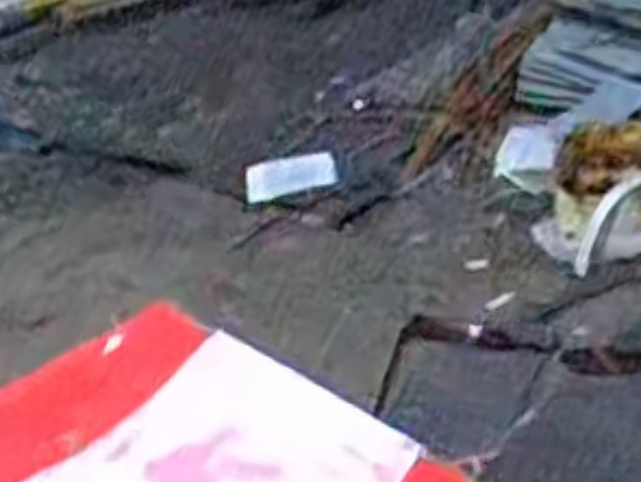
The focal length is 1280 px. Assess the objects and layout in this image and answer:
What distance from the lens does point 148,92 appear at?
2116 mm

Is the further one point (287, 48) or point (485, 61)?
point (287, 48)

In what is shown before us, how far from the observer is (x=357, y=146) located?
66.79 inches

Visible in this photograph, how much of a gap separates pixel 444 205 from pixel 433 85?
0.288 m

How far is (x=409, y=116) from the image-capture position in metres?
1.786

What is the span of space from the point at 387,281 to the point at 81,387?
0.935 m

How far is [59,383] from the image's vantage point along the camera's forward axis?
22.73 inches

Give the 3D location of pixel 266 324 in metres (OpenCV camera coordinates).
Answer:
(-0.065, 0.101, 1.545)

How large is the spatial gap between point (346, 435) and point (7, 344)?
3.595ft

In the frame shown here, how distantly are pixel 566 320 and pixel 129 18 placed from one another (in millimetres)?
1471

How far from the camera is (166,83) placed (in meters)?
2.174

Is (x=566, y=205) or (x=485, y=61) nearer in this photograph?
(x=566, y=205)

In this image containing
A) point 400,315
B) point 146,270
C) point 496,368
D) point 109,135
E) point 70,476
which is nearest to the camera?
point 70,476

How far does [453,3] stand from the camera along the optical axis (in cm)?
187.6

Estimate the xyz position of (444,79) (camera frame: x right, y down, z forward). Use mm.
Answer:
(175, -228, 1815)

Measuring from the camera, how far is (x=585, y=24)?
171.5cm

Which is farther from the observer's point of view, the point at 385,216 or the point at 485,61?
the point at 485,61

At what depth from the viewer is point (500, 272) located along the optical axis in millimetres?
1443

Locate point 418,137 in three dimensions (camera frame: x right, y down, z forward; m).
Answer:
(0.130, -0.137, 1.708)

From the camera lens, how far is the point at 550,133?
5.396 ft

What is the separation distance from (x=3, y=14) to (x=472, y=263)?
1388 mm

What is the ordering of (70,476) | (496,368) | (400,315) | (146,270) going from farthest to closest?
(146,270) > (400,315) > (496,368) > (70,476)

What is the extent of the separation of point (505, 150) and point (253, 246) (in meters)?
0.344
